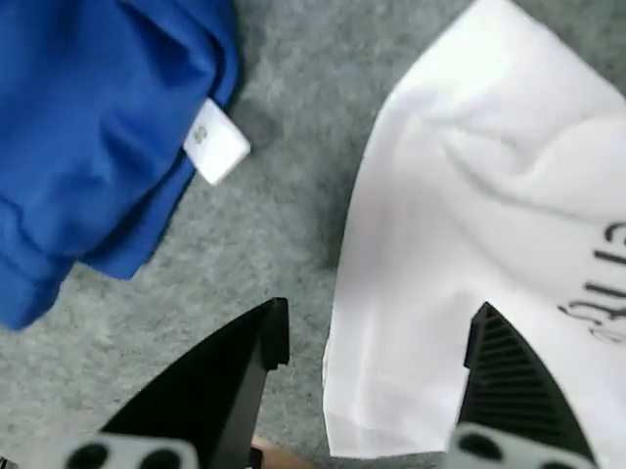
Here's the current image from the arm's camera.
Operator: How much distance separates the camera from point (245,318), in inches?
Robot: 5 inches
Operator: For the log: distance between point (38,30) and point (189,369), in inches?
Robot: 3 inches
Operator: How far is point (290,232) from where the picture was taken, in inches?
Robot: 5 inches
Operator: What's the depth of point (45,426) in this frame, in inches?
Robot: 8 inches
Operator: In this picture, how far from the camera is point (189,369), in inches?
Robot: 4 inches
Operator: whats closer to the camera point (38,30) or point (443,201)
Robot: Point (38,30)
